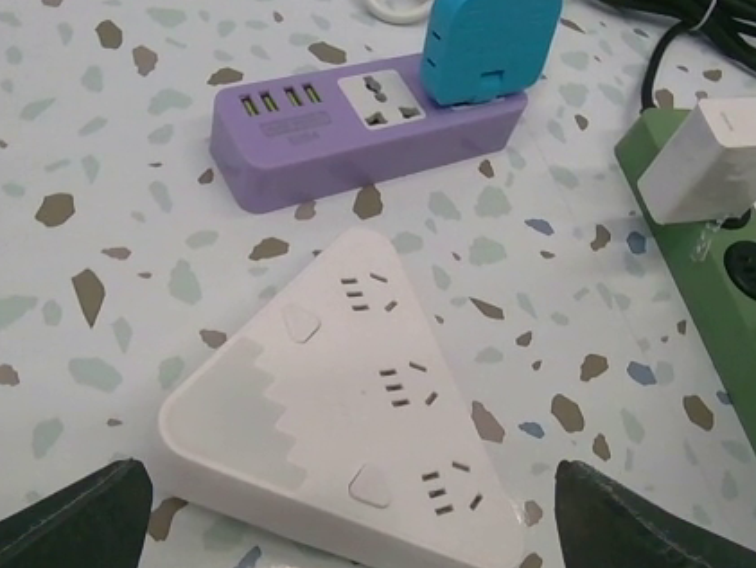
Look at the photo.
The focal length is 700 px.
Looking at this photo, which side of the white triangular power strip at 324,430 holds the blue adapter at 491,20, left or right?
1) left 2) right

2

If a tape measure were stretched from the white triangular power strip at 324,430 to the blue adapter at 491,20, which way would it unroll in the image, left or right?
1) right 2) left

1

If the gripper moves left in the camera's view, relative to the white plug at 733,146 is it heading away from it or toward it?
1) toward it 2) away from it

2

